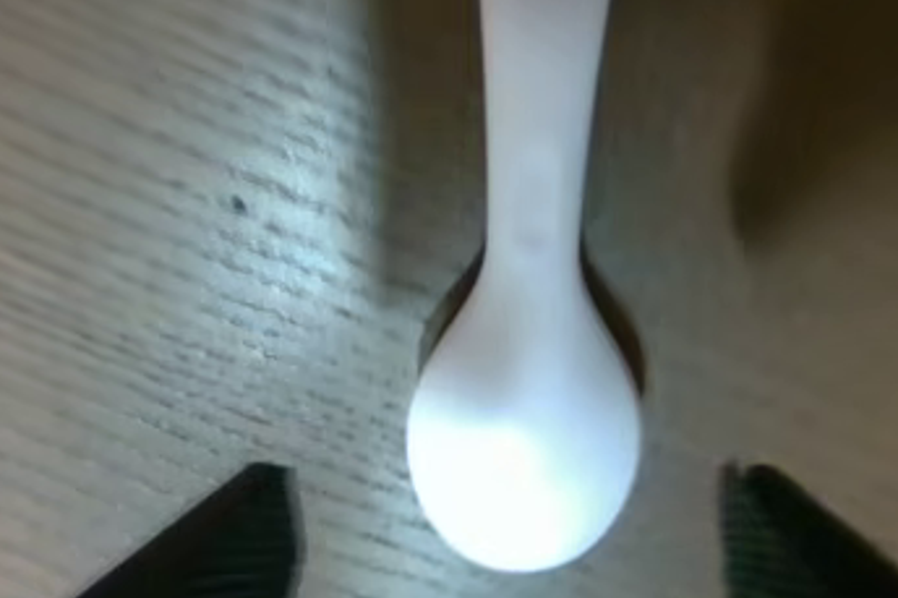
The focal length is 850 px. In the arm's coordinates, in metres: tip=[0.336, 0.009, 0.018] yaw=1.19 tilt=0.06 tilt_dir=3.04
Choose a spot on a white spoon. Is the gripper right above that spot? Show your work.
White spoon: pixel (526, 406)
Going straight down, the gripper lands at: (494, 434)
Offset right in the image ≈ 0.003 m
Offset up in the image ≈ 0.002 m
Image right, in the arm's axes = (cos(yaw), sin(yaw)) = (cos(1.19), sin(1.19)) = (0.372, 0.928)
Image up, in the arm's axes = (-sin(yaw), cos(yaw)) = (-0.928, 0.372)
Move = offset right × image right + offset up × image up = 0.003 × (0.372, 0.928) + 0.002 × (-0.928, 0.372) = (-0.001, 0.004) m
New position = tip + move = (0.336, 0.009) + (-0.001, 0.004) = (0.335, 0.013) m
Length of the move = √((-0.001)² + 0.004²) = 0.004 m
Lined up (within 0.02 m)? 0.004 < 0.02, so yes
